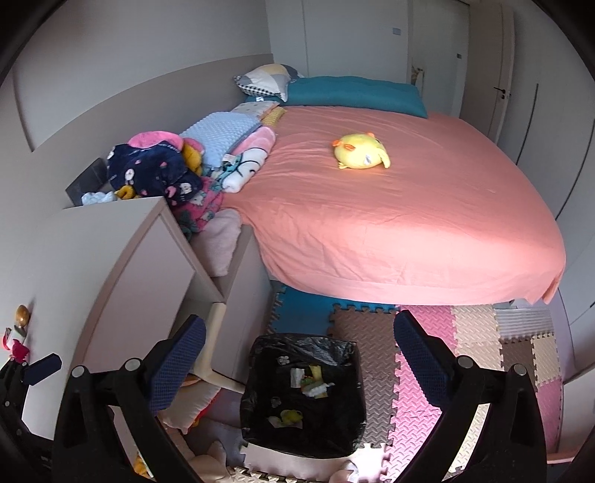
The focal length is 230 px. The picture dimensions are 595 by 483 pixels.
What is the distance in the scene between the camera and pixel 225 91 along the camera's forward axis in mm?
1205

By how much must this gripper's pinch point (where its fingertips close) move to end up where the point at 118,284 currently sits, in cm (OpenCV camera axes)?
(-23.8, 0.7, 9.8)

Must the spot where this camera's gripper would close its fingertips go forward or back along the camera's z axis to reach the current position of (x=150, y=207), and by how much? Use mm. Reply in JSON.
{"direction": "forward", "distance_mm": 162}

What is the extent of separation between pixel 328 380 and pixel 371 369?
17.5 centimetres

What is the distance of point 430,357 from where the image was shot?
70mm

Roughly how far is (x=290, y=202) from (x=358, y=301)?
54.2cm

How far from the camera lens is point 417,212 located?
2.124 feet

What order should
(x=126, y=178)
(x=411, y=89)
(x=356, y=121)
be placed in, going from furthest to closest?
1. (x=411, y=89)
2. (x=356, y=121)
3. (x=126, y=178)

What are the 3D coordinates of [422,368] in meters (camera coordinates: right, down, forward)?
(0.050, 0.048, 0.075)

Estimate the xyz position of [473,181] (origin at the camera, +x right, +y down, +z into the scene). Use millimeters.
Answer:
(760, -304, 747)

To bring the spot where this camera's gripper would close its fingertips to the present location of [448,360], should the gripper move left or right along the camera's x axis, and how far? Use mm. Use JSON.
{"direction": "right", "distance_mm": 55}

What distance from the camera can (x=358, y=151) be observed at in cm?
75.7

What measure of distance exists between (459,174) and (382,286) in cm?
60.7

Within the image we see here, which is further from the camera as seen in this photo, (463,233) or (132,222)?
(463,233)

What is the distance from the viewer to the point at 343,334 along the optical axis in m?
0.871

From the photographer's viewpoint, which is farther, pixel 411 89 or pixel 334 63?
pixel 334 63

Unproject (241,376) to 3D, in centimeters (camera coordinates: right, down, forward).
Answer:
(-19.2, 41.3, 65.7)

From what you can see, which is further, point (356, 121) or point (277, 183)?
point (356, 121)

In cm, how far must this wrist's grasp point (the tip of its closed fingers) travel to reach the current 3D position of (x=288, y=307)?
88.8

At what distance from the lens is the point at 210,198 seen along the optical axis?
25.84 inches

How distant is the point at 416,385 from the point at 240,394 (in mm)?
692

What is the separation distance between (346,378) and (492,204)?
2.813 ft

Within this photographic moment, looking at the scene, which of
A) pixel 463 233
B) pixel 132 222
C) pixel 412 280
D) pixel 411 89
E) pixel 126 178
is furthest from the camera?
pixel 411 89

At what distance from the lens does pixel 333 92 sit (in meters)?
1.374

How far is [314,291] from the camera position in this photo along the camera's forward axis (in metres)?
0.896

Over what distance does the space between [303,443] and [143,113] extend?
130.0 cm

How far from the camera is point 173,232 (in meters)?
0.345
